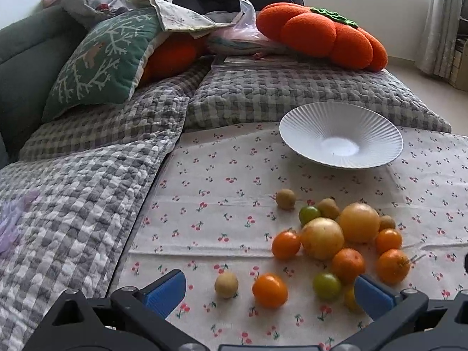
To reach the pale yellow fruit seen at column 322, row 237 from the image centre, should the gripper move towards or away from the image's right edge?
towards

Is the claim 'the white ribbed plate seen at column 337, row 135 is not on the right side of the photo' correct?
no

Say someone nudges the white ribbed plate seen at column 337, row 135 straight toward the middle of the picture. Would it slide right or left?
left

